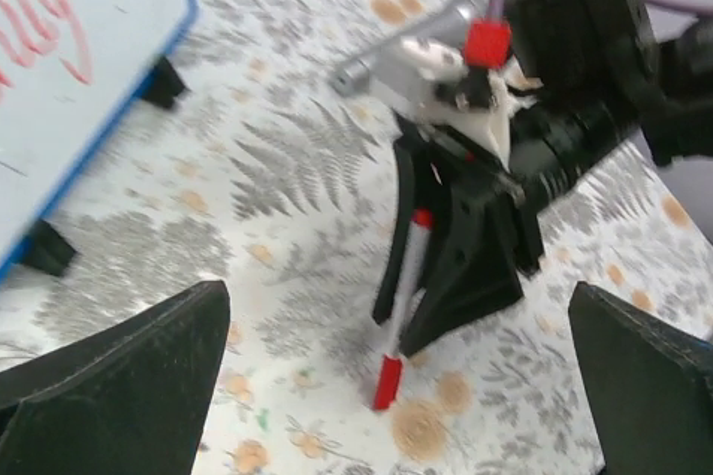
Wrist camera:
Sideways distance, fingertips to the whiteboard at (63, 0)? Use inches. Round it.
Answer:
8 in to the left
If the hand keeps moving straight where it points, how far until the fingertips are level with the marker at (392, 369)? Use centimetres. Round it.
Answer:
9 cm
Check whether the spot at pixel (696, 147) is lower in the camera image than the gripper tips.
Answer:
no
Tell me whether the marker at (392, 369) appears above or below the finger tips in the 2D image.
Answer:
below
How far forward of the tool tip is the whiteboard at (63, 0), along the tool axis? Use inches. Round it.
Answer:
10 in
